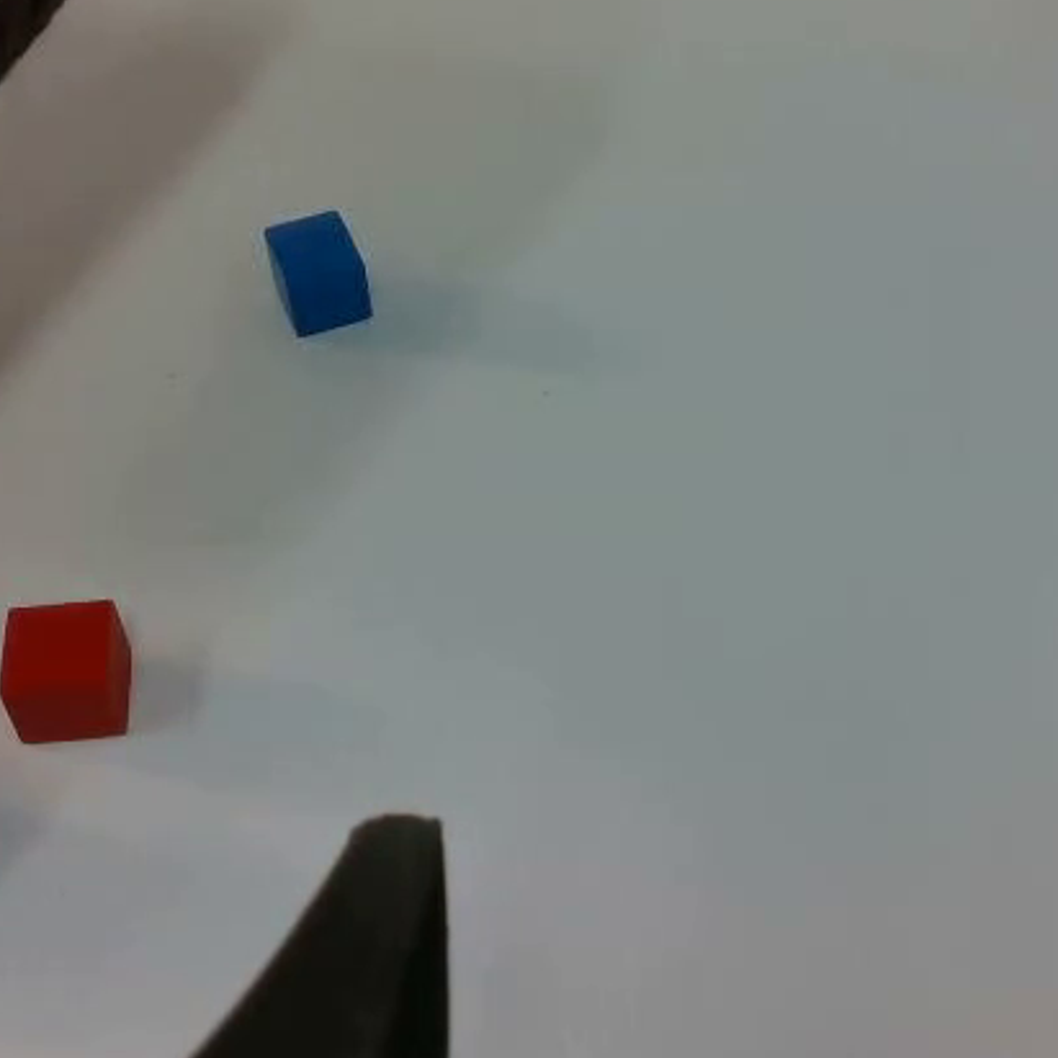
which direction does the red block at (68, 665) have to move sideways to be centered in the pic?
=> right
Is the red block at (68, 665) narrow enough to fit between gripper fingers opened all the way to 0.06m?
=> yes
